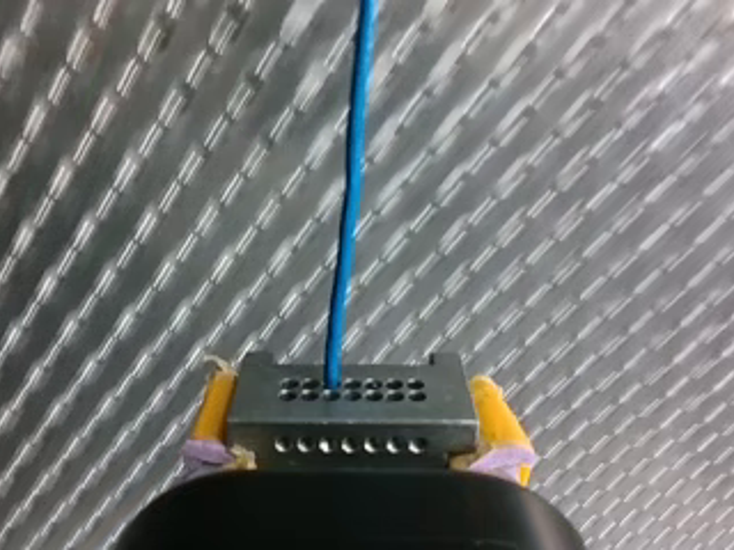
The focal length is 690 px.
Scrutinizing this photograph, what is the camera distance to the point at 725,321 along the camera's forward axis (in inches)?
10.73

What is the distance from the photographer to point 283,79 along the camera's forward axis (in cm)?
20.0

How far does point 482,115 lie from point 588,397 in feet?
0.453

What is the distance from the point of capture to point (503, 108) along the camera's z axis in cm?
21.2

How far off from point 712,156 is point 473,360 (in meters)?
0.109

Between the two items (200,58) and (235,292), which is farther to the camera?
(235,292)

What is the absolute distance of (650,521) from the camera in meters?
0.347

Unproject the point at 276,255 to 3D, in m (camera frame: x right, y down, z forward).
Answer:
(-0.031, -0.007, 0.233)

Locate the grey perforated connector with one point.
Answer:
(354, 406)

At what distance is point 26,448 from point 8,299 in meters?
0.076

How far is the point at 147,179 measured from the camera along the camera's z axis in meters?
0.213

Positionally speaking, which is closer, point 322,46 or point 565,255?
point 322,46

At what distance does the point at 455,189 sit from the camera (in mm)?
226

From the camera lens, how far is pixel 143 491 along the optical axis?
0.297 m

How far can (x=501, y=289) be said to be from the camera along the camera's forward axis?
25.2 centimetres

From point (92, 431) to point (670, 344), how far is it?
0.232 metres

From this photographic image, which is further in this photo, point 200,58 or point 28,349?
point 28,349

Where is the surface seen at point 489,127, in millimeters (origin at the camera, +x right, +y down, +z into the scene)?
(38, -45, 215)
